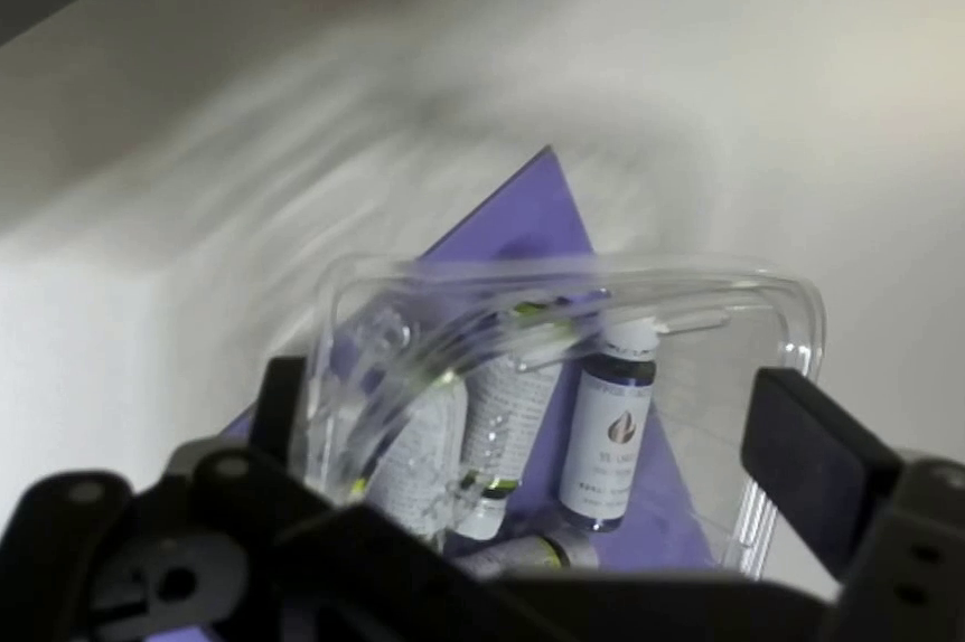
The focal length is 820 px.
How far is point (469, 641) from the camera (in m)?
0.08
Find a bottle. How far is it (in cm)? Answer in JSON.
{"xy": [615, 377], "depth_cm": 28.2}
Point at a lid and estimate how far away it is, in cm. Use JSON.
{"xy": [480, 526], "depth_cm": 26.1}
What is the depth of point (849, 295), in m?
0.39
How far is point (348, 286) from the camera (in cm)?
23.4
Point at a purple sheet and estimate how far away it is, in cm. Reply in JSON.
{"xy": [525, 224], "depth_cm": 26.3}
